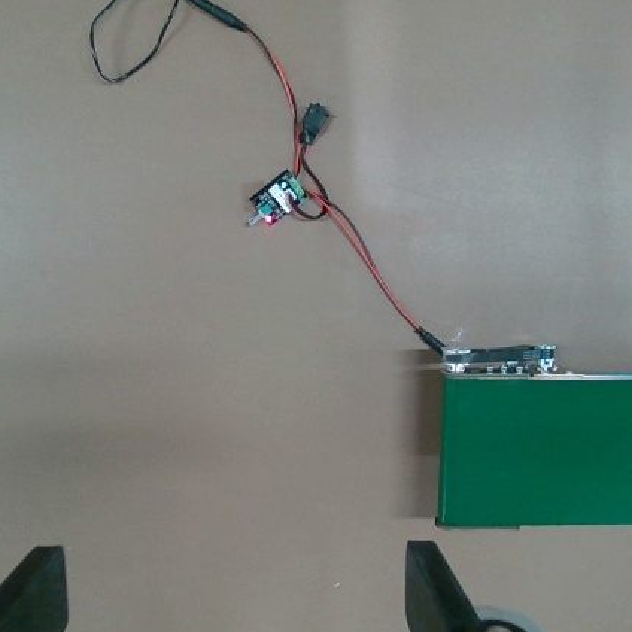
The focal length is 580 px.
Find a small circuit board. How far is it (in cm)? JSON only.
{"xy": [282, 194], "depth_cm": 58.6}
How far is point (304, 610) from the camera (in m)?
0.658
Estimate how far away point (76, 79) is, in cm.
57.9
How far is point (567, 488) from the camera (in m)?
0.566
